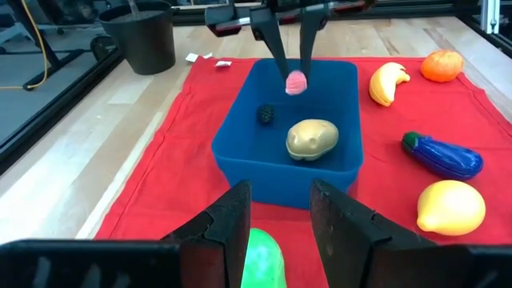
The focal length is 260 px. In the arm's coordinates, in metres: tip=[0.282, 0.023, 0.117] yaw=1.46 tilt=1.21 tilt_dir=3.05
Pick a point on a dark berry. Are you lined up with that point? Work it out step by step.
Dark berry: pixel (266, 114)
Where the gripper would land if it went straight down: (283, 280)
Offset right in the image: about -0.005 m
Offset up in the image: about 0.210 m
Image right, in the arm's axes = (cos(yaw), sin(yaw)) = (cos(1.46), sin(1.46)) = (0.111, 0.994)
Image up, in the arm's axes = (-sin(yaw), cos(yaw)) = (-0.994, 0.111)
Move = offset right * image right + offset up * image up = -0.005 * (0.111, 0.994) + 0.210 * (-0.994, 0.111) = (-0.209, 0.018) m
New position = tip + move = (0.282, 0.023) + (-0.209, 0.018) = (0.073, 0.041) m
Length of the move = sqrt((-0.209)^2 + 0.018^2) = 0.210 m
Lined up (within 0.02 m)? 0.210 >= 0.02, so no
